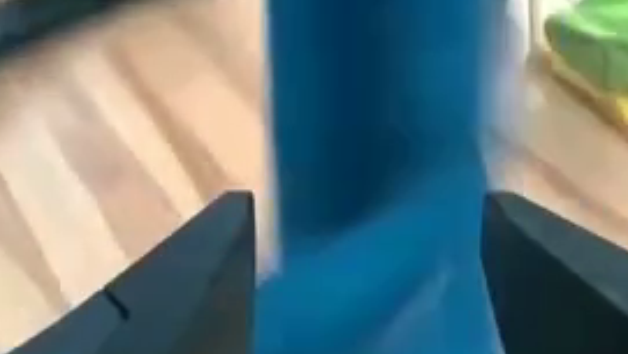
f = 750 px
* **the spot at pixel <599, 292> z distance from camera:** 3.0 inches.
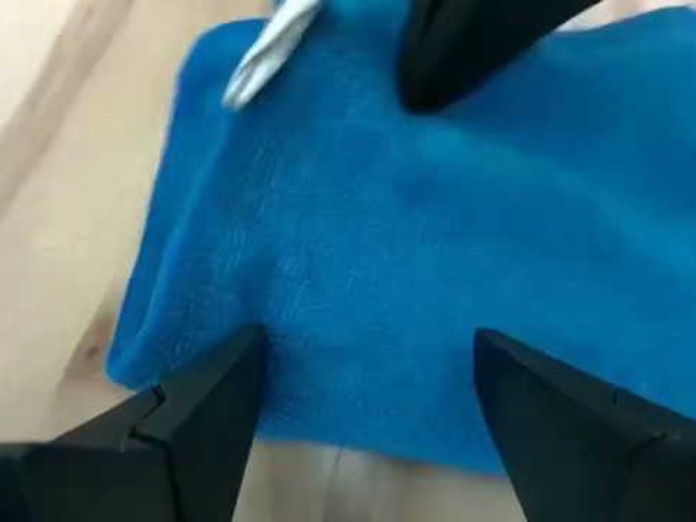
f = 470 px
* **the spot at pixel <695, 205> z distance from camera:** 5.4 inches.
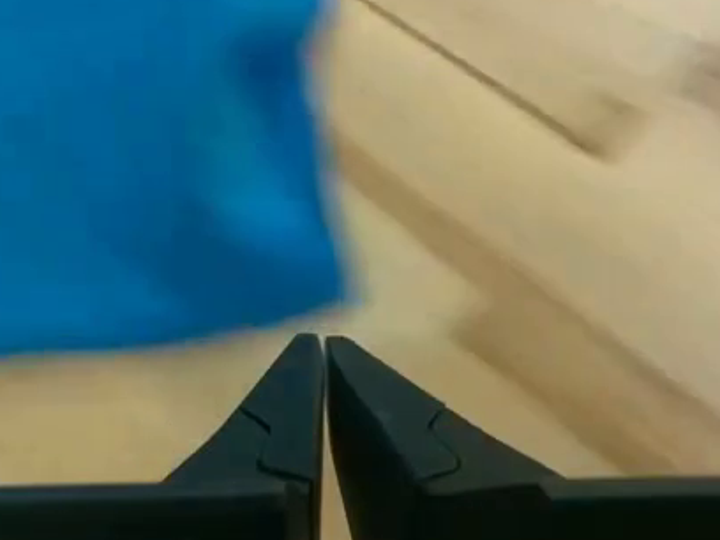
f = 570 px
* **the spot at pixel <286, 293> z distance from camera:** 6.2 inches.
